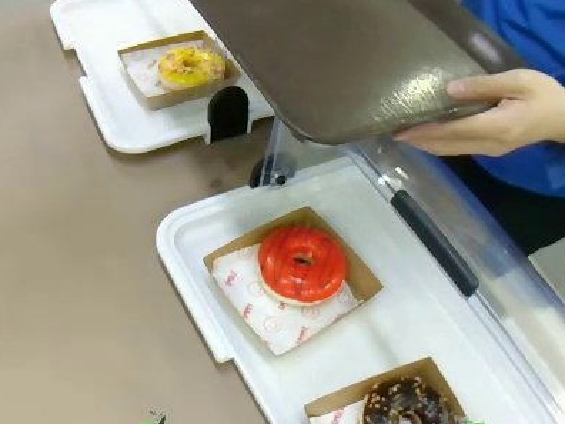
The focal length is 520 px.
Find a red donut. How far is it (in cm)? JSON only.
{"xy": [301, 261], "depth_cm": 52.9}
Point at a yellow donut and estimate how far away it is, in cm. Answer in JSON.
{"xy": [187, 66], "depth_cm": 67.5}
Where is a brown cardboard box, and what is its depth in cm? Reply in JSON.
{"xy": [159, 97], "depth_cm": 63.7}
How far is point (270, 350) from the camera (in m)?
0.497
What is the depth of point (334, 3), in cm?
46.4
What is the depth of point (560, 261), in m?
1.909
